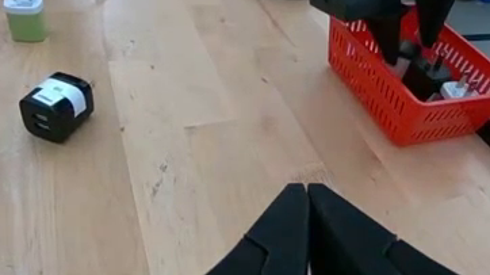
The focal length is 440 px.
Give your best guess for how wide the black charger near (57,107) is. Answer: 5.1 cm
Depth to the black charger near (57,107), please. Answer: 29.1 cm
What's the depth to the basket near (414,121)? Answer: 33.1 cm
